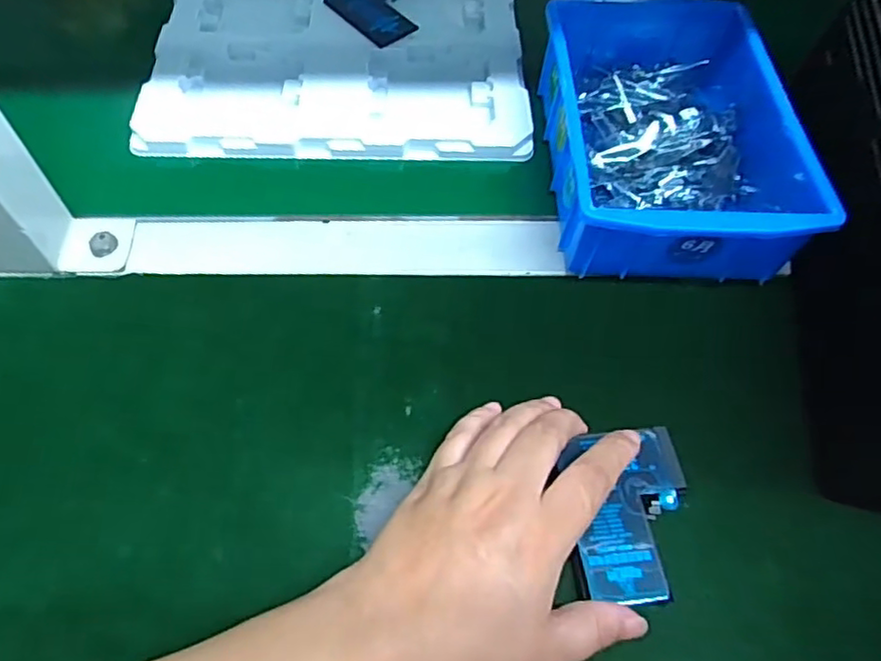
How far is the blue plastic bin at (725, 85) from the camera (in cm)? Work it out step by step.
Edges: (551, 188), (834, 188)
Real size ≈ 17.8 cm
Apparent size = 834 - 551 = 283 px
Focal length ≈ 630 px
Depth = focal length × real size / apparent size = 630 × 17.8 / 283 = 39.6 cm
